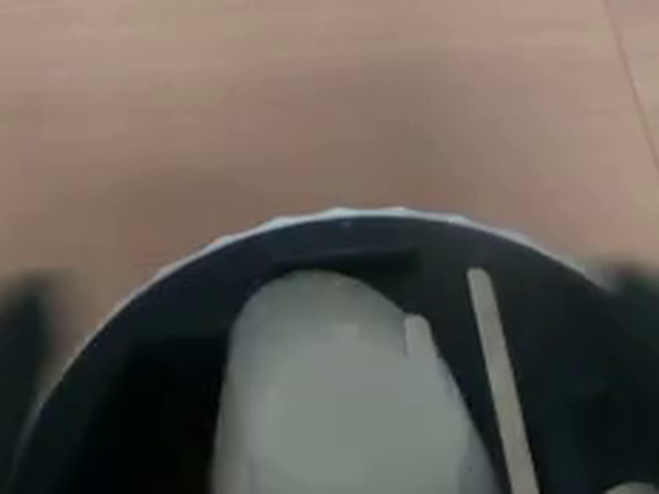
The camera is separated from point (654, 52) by 0.444 metres.
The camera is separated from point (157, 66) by 0.430 metres.
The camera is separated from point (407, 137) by 0.417 metres.
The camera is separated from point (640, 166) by 0.409 metres.
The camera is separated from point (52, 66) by 0.428 metres.
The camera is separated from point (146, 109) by 0.417 metres.
